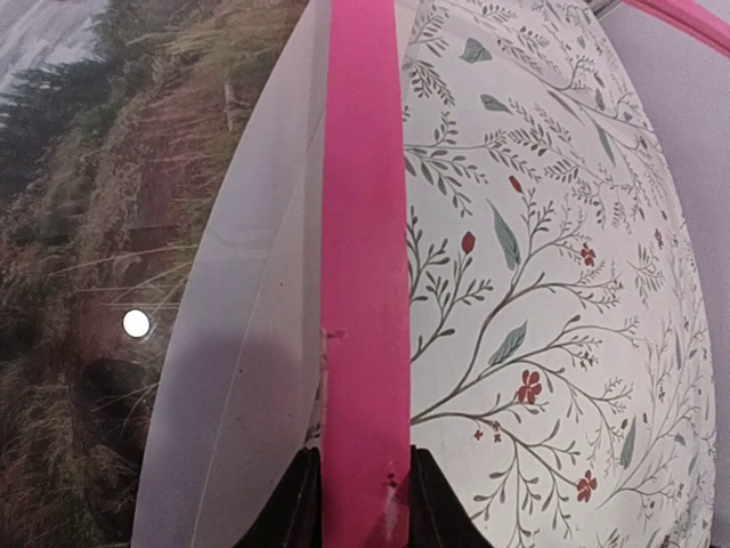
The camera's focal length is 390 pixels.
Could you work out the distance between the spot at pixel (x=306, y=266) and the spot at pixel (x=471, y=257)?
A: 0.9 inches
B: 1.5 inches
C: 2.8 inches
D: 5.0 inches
C
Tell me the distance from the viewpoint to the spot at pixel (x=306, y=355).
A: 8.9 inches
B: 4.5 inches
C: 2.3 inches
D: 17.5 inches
B
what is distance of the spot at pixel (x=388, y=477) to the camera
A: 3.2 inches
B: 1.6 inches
A
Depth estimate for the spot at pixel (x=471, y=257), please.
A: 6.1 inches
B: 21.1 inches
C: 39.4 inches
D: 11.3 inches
A
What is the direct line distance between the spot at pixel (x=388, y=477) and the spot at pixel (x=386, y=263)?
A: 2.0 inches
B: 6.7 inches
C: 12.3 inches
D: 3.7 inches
A
